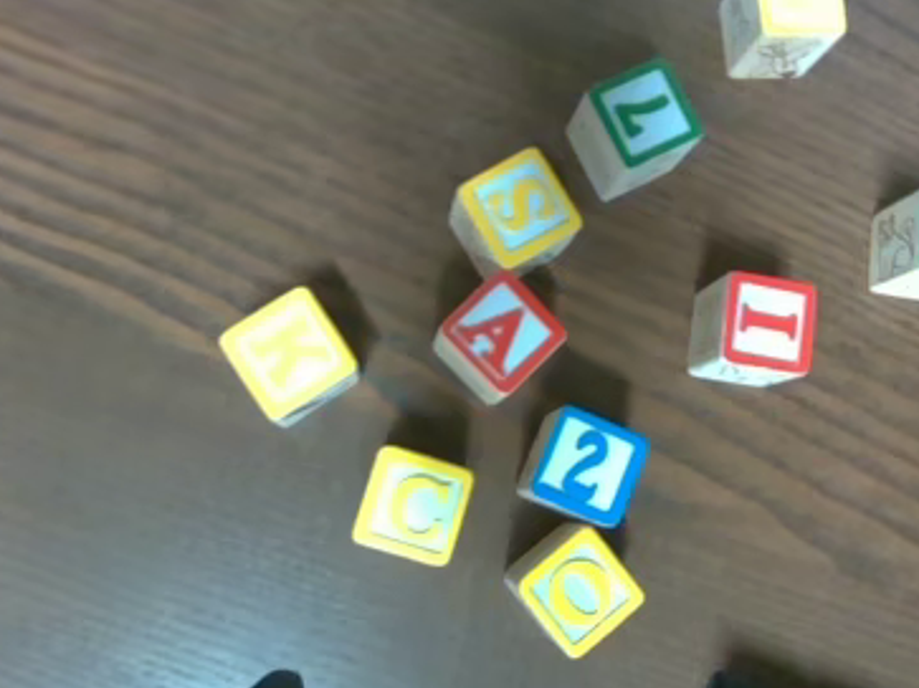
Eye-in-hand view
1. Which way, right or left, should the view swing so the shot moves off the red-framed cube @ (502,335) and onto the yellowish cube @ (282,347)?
left
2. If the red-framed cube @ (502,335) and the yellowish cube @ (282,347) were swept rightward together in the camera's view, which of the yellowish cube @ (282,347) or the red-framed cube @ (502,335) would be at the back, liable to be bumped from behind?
the yellowish cube
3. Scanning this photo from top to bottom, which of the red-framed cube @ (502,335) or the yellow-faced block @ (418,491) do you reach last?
the yellow-faced block
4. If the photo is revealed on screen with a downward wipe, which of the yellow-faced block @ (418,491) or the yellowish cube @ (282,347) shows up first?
the yellowish cube
